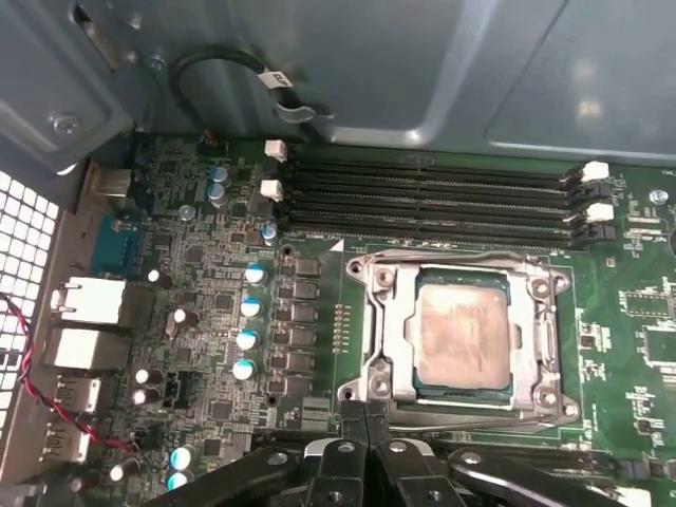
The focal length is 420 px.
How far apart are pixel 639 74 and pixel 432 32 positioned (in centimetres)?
8.0

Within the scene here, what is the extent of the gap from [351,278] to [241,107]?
3.60 inches

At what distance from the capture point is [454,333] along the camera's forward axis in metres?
0.18

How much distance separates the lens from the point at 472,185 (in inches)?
7.98

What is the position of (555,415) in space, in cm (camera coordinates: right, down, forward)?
(9.2, 6.6, 17.3)

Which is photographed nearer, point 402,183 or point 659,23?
point 659,23

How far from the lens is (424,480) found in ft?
0.31

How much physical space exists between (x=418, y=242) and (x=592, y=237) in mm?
76

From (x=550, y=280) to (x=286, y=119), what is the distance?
14.0 centimetres

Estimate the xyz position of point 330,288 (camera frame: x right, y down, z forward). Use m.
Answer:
(-0.002, 0.014, 0.191)

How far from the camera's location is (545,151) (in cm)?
20.4

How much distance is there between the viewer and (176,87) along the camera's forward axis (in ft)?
0.55

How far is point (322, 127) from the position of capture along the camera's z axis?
0.20 metres

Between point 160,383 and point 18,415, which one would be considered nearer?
point 18,415

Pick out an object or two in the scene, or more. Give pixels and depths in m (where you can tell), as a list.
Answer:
- thin wire locking lever (454, 259)
- cpu cover (390, 338): 0.179 m

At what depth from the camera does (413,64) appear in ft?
0.53

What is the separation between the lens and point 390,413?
0.574 ft

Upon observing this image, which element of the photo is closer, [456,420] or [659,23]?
[659,23]
